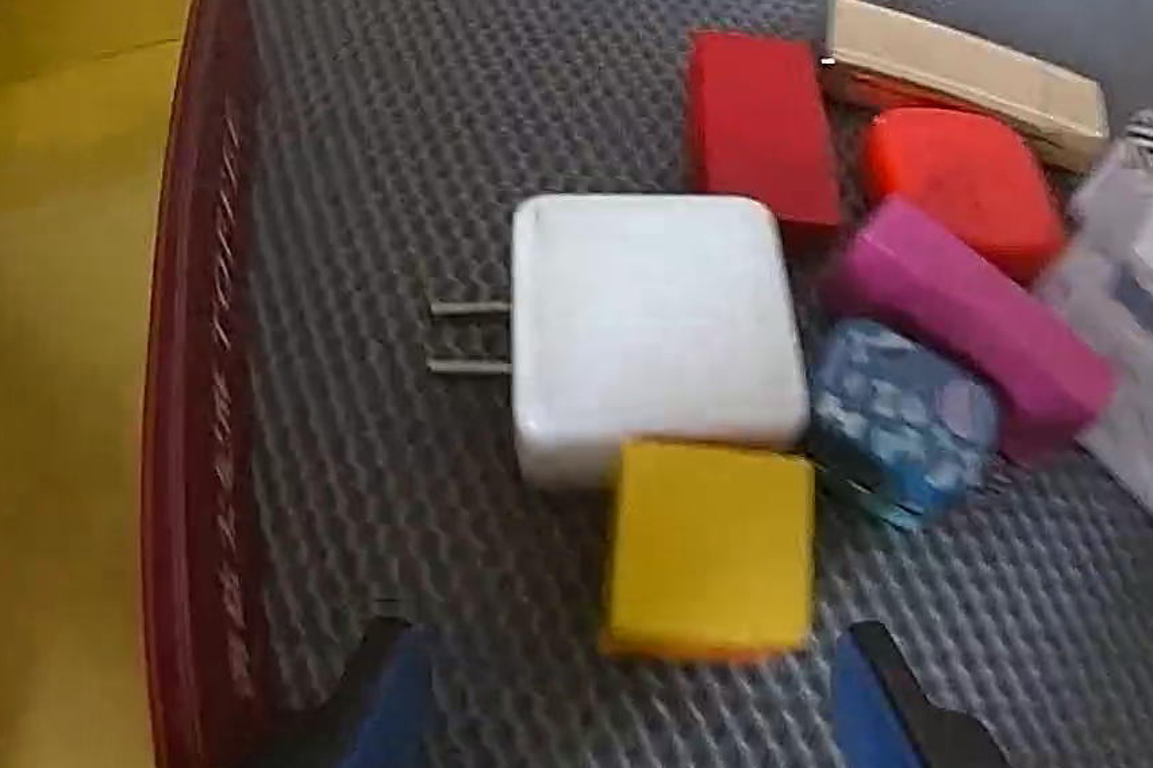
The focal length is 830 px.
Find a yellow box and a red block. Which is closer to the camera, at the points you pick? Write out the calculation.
Yellow box: pixel (711, 546), depth ~ 13.0 cm
Red block: pixel (758, 126), depth ~ 18.8 cm
Comparison: 13.0 < 18.8
Closer to the camera: yellow box
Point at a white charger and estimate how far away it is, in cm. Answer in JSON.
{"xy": [650, 336], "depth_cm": 14.4}
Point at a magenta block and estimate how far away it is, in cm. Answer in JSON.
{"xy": [975, 323], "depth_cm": 15.7}
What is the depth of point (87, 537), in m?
0.146
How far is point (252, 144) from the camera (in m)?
0.184
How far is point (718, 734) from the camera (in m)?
0.150
